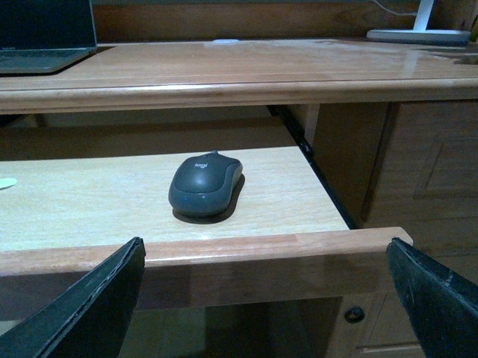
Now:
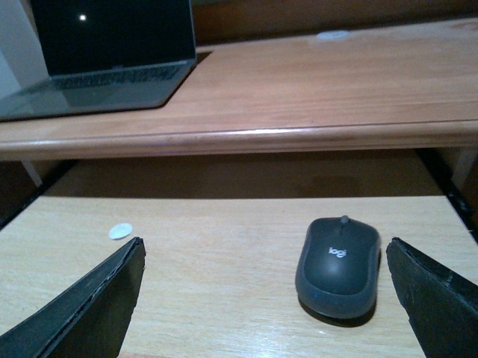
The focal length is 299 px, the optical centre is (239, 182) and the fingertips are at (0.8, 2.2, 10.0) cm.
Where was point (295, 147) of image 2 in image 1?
[176, 103]
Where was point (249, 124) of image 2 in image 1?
[136, 83]
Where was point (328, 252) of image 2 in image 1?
[194, 166]
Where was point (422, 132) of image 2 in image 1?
[272, 89]
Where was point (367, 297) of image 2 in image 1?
[224, 195]
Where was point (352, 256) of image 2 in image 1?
[212, 166]
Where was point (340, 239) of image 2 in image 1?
[205, 158]
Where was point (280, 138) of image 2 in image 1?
[162, 93]
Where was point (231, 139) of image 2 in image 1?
[119, 93]
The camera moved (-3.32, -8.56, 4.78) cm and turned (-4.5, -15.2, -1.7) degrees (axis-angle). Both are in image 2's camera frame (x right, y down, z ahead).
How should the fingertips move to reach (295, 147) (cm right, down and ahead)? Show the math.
Same point in image 1: (176, 103)
Lens distortion: small
With the camera's turn undone = (176, 103) rotated by (4.5, 15.2, 1.7) degrees = (258, 78)
Parallax in y = 78 - 147 = -69 px
Pixels from centre = 78 - 182 = -104 px
Depth = (focal length × move down - pixels from centre × move ahead) / parallax = (299 × (-8.56) - (-104) × 4.78) / (-69) = (-2559.44 - (-497.12)) / (-69) = -2062.32 / (-69) = 29.9 cm
Right of the camera = (x - centre x) × depth / focal length = (295 - 239) × 29.9 / 299 = 5.6 cm
Down from the camera = (y - centre y) × depth / focal length = (147 - 182) × 29.9 / 299 = -3.5 cm
Offset = (right, down, depth) - fingertips = (5.6, -3.5, 29.9) - (0.8, 2.2, 10.0) = (4.8, -5.7, 19.9) cm
If I closed now, would that point be between the fingertips? no
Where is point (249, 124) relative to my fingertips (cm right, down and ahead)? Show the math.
Same point in image 1: (136, 83)
Lens distortion: small
With the camera's turn undone = (136, 83) rotated by (4.5, 15.2, 1.7) degrees = (221, 60)
Parallax in y = 60 - 124 = -64 px
Pixels from centre = 60 - 182 = -122 px
Depth = (focal length × move down - pixels from centre × move ahead) / parallax = (299 × (-8.56) - (-122) × 4.78) / (-64) = (-2559.44 - (-583.16)) / (-64) = -1976.28 / (-64) = 30.9 cm
Right of the camera = (x - centre x) × depth / focal length = (249 - 239) × 30.9 / 299 = 1.0 cm
Down from the camera = (y - centre y) × depth / focal length = (124 - 182) × 30.9 / 299 = -6.0 cm
Offset = (right, down, depth) - fingertips = (1.0, -6.0, 30.9) - (0.8, 2.2, 10.0) = (0.2, -8.2, 20.9) cm
If I closed now, would that point be between the fingertips? no
